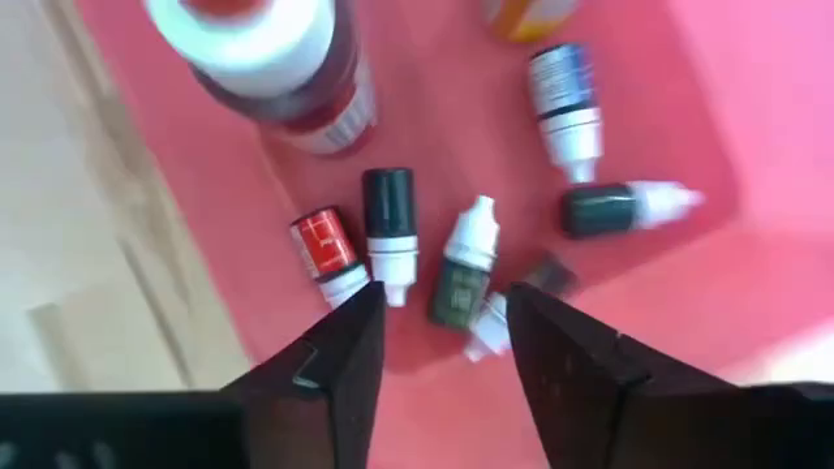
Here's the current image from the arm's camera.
1. What is the depth of the bottle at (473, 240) relative to the white cap at (258, 52), as seen from the camera: farther or closer?
farther
2. With the bottle as the goal, is the required motion of the white cap at (258, 52) to the left or to the right in the image?
right
3. Based on the photo, is the bottle too wide to grip with fingers that open to 4 cm?
no
4. Judging by the image, which way, down or up, should the white cap at (258, 52) go to reach the bottle?
down
